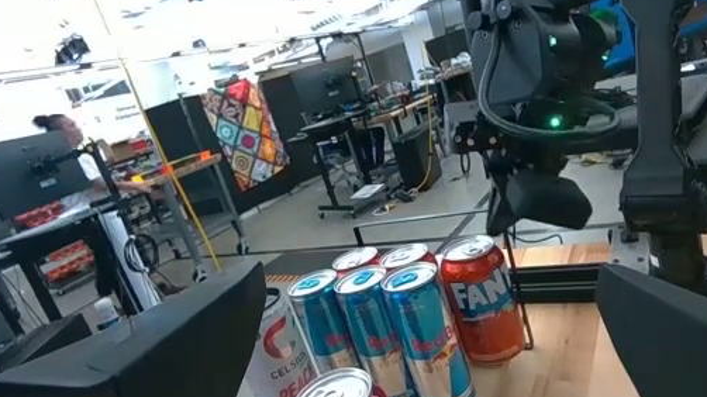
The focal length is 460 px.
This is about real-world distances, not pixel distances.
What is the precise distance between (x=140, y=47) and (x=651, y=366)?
5.921 metres

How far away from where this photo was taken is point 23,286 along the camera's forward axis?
2.949m

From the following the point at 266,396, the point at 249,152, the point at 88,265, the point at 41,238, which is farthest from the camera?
the point at 249,152

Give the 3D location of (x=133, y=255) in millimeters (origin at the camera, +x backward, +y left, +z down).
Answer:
(-3248, 1505, 393)

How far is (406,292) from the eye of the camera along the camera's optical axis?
38.1cm

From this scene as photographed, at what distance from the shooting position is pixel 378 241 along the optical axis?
362.3 cm

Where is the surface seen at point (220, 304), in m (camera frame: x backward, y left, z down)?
(-0.087, 0.025, 0.020)

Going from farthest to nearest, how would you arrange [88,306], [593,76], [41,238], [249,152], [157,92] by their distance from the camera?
[249,152] > [157,92] > [88,306] > [41,238] > [593,76]

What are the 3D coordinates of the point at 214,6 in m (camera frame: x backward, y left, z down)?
(-5.330, 1.565, -2.187)

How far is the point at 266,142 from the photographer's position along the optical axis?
596.5cm

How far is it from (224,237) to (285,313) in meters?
4.843

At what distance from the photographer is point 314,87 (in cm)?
425.3

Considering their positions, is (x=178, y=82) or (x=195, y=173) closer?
(x=195, y=173)

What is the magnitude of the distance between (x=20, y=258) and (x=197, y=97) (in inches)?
126.50

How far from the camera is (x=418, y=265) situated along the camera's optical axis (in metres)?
0.415

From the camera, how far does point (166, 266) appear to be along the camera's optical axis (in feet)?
15.205

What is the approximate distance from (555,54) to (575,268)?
41.3cm

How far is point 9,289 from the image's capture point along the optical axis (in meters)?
2.769

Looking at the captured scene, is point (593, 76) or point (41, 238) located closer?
point (593, 76)

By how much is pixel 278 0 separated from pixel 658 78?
5581 millimetres

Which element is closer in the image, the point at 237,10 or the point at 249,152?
the point at 237,10

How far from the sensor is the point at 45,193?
287.8 centimetres

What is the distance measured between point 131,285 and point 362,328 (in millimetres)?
3291
